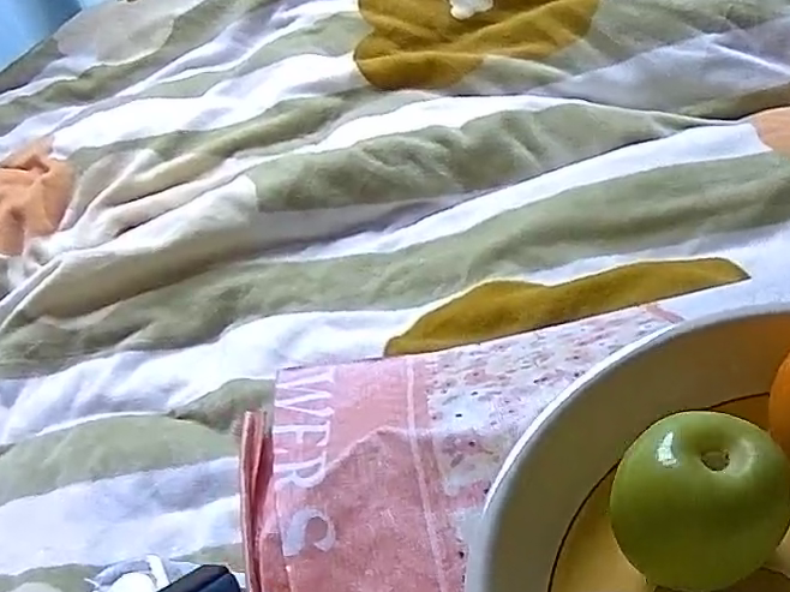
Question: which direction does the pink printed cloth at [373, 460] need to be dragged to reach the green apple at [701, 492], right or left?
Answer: right

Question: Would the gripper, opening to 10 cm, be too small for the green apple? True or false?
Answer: False.

